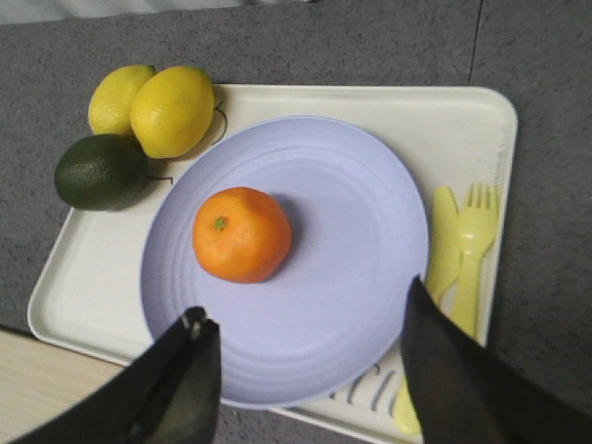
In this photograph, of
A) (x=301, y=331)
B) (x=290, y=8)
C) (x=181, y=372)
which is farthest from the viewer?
(x=290, y=8)

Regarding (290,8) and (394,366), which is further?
(290,8)

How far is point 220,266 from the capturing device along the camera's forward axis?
1.083 feet

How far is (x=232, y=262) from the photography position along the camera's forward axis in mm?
326

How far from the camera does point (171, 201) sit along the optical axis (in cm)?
39.7

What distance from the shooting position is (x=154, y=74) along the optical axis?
0.435 metres

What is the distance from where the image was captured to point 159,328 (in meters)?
0.363

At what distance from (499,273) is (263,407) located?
7.01 inches

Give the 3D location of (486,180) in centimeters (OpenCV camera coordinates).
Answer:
(13.6, -3.0, 34.4)

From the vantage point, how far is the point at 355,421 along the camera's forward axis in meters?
0.318

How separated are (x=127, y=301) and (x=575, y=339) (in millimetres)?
331

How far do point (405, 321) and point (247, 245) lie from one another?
0.722ft

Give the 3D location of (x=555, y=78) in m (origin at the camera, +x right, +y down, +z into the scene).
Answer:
(0.193, -0.107, 0.357)

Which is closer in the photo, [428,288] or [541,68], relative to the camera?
[428,288]

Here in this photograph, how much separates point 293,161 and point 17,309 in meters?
0.284

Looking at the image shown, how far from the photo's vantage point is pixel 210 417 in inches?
4.26

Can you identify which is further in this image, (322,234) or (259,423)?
(322,234)

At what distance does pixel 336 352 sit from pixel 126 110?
0.267 meters

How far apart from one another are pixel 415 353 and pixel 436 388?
0.48 inches

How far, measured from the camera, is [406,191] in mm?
358

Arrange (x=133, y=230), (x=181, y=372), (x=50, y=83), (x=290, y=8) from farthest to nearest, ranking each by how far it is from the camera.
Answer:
(x=50, y=83), (x=290, y=8), (x=133, y=230), (x=181, y=372)

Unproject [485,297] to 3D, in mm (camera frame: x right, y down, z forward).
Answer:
(122, 48, 314)

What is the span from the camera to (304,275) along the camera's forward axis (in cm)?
36.5
